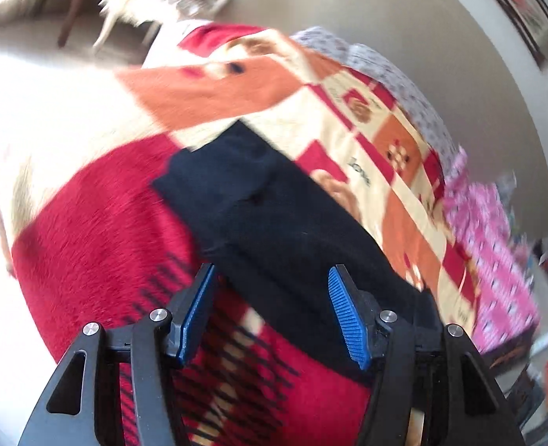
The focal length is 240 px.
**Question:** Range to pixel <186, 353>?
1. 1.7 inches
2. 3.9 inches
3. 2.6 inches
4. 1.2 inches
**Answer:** 3.

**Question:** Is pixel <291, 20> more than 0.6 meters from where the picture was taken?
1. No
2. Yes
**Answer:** 2.

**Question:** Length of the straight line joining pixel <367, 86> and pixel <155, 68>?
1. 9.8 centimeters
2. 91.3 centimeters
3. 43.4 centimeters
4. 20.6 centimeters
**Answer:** 2.

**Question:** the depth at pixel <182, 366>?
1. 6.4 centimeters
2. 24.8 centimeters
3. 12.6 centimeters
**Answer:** 1.

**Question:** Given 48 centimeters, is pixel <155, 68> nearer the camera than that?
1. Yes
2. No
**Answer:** 1.

